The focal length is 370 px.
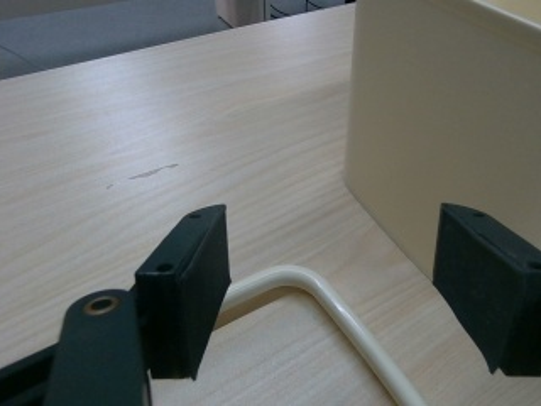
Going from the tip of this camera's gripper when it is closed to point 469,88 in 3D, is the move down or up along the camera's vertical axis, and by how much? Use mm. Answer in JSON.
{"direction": "up", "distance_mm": 52}

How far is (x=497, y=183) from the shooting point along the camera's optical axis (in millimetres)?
142

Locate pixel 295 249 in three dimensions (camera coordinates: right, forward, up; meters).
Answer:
(0.016, 0.228, -0.029)

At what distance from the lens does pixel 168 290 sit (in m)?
0.068

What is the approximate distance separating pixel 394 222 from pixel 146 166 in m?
0.185

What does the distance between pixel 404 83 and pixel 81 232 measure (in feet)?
0.695

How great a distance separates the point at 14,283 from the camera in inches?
8.70

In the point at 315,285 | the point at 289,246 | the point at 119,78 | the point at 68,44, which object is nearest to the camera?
the point at 315,285

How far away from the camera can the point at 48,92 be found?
0.361 meters

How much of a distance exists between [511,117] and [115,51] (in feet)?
6.625

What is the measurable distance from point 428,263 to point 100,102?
31.0cm

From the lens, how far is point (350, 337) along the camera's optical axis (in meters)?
0.179

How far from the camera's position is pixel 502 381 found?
16.9 centimetres

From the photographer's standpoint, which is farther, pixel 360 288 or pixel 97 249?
pixel 97 249

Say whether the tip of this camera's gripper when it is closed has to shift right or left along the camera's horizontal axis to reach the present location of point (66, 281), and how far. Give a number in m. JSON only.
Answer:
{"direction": "left", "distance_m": 0.136}

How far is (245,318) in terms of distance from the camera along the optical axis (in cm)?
19.9

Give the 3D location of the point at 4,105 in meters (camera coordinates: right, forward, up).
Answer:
(-0.236, 0.347, 0.087)

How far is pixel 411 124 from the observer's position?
175 mm

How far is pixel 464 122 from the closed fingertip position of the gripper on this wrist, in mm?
80

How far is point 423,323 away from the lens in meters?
0.191

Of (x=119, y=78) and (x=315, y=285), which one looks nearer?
(x=315, y=285)

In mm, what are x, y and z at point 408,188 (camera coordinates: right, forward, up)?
(76, 196, 8)

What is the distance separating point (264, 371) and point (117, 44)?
2.042 metres

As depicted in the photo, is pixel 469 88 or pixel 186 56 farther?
pixel 186 56

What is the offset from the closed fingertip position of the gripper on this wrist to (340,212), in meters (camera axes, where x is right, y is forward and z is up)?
(0.028, 0.135, 0.001)

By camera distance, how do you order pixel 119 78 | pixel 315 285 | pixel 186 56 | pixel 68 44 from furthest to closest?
pixel 68 44 → pixel 186 56 → pixel 119 78 → pixel 315 285

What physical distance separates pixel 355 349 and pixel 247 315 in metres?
0.060
